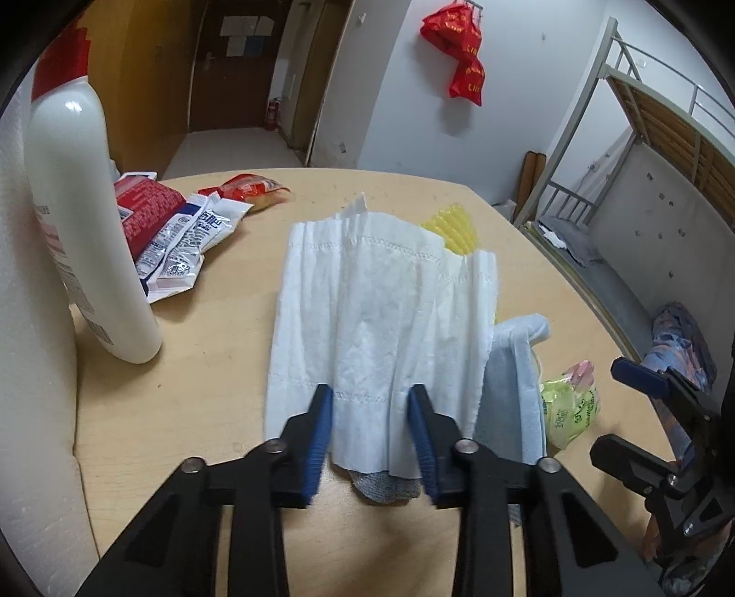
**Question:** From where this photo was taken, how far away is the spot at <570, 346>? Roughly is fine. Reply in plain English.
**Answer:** Seen from the camera, the spot at <570, 346> lies at a depth of 23 cm.

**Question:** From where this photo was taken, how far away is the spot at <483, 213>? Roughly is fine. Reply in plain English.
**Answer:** Seen from the camera, the spot at <483, 213> lies at a depth of 39 cm.

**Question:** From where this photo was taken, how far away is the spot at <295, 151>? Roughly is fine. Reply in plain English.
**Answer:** Seen from the camera, the spot at <295, 151> lies at a depth of 240 cm.

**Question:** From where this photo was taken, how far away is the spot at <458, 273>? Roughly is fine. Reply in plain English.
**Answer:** Seen from the camera, the spot at <458, 273> lies at a depth of 12 cm.

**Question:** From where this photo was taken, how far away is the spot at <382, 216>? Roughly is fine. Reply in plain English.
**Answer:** Seen from the camera, the spot at <382, 216> lies at a depth of 12 cm.

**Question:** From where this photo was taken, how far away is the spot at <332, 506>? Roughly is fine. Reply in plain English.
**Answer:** Seen from the camera, the spot at <332, 506> lies at a depth of 11 cm.

